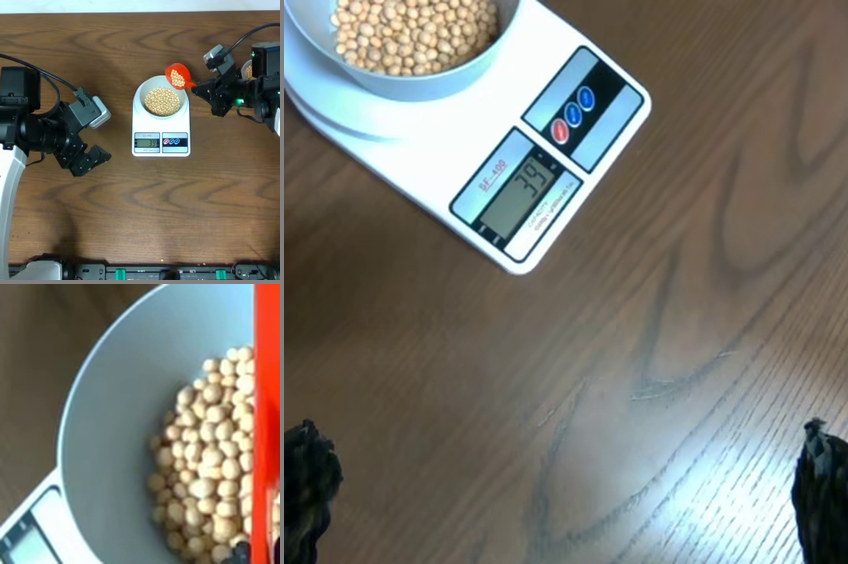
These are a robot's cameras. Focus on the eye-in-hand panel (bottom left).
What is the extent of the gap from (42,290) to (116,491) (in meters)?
0.194

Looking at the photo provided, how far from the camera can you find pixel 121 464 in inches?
9.10

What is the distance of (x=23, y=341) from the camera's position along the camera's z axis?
36.8 centimetres

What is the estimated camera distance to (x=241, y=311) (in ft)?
0.746

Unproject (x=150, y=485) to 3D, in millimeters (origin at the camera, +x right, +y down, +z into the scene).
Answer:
(5, 23, 237)

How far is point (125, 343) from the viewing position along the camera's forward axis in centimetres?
22.7

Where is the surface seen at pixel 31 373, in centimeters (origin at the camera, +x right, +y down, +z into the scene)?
(-5.8, -2.8, 35.6)

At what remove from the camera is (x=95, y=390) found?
0.225 m

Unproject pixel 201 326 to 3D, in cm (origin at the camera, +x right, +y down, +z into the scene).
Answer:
(2.4, -3.7, 23.4)

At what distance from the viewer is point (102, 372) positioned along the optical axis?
225 mm

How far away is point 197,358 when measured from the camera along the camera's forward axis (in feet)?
0.796

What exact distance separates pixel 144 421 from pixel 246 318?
56 mm

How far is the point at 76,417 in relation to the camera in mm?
219

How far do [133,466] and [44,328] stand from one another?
15.7 centimetres

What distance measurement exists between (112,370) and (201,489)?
0.176 ft

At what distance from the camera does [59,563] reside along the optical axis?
274 millimetres
